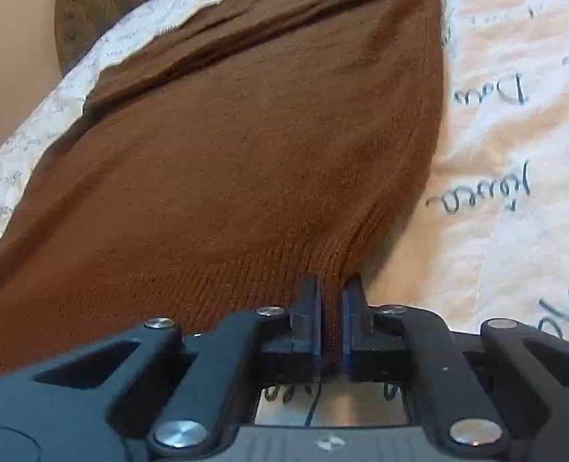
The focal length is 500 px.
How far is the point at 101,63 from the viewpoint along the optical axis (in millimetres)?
660

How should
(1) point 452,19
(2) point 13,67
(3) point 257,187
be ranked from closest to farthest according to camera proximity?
(3) point 257,187 → (1) point 452,19 → (2) point 13,67

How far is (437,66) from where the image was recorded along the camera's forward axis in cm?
23.6

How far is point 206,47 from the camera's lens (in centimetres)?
45.6

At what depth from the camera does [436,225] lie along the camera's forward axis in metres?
0.18

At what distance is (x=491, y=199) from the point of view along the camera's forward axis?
0.17m

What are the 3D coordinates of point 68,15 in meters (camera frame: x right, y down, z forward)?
(-0.549, -0.511, 1.076)

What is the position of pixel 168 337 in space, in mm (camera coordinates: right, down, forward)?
(-21, 20, 88)

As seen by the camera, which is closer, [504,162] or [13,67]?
[504,162]

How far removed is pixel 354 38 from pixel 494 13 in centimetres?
9.7

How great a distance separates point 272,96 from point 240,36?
7.10 inches

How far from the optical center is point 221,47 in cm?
44.8

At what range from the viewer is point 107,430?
0.06 m

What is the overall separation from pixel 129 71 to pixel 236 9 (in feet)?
0.47

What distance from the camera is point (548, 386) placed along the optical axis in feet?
0.21

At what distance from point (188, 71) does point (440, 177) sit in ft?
1.10

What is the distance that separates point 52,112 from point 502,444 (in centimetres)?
67.9

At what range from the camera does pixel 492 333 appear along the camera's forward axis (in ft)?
0.28

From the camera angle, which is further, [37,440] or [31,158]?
[31,158]

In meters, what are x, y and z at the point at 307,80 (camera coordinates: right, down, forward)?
(0.013, -0.089, 0.288)

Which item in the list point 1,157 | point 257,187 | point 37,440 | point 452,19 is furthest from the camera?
point 1,157

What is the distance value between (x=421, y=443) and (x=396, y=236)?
4.90 inches

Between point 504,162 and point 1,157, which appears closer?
point 504,162
